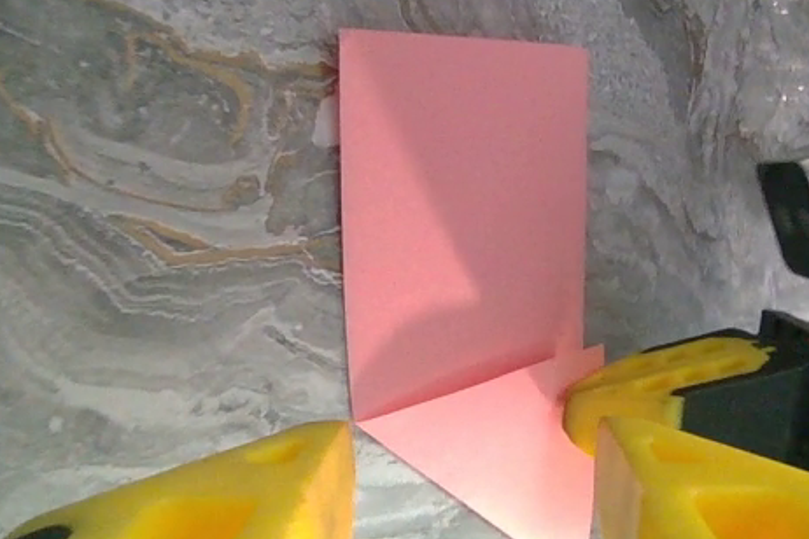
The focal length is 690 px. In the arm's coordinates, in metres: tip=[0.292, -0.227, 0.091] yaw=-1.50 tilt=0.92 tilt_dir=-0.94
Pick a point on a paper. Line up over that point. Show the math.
Paper: at (463, 128)
Spot straight below the gripper: (198, 360)
Error right in the picture: about 0.079 m
Error up in the picture: about 0.055 m
Picture right, in the arm's axes = (cos(yaw), sin(yaw)) = (cos(-1.50), sin(-1.50)) = (0.071, -0.997)
Picture up, in the arm's axes = (-sin(yaw), cos(yaw)) = (0.997, 0.071)
Move = error right * picture right + error up * picture up = 0.079 * (0.071, -0.997) + 0.055 * (0.997, 0.071) = (0.060, -0.075) m
Goal = tip + move = (0.292, -0.227) + (0.060, -0.075) = (0.352, -0.302) m
Length of the move = sqrt(0.060^2 + (-0.075)^2) = 0.096 m
Already lined up (within 0.02 m)? 0.096 >= 0.02, so no
